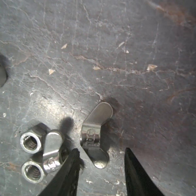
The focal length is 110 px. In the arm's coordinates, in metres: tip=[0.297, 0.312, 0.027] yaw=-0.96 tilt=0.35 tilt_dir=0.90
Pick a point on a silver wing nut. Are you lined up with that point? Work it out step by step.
Silver wing nut: at (93, 134)
Going straight down, the gripper lands at: (101, 154)
Offset right in the image ≈ -0.007 m
Offset up in the image ≈ 0.017 m
Image right, in the arm's axes = (cos(yaw), sin(yaw)) = (cos(-0.96), sin(-0.96)) = (0.574, -0.819)
Image up, in the arm's axes = (-sin(yaw), cos(yaw)) = (0.819, 0.574)
Move = offset right * image right + offset up * image up = -0.007 * (0.574, -0.819) + 0.017 * (0.819, 0.574) = (0.010, 0.015) m
New position = tip + move = (0.297, 0.312) + (0.010, 0.015) = (0.307, 0.327) m
Distance to move = sqrt(0.010^2 + 0.015^2) = 0.018 m
Lined up (within 0.02 m)? 0.018 < 0.02, so yes
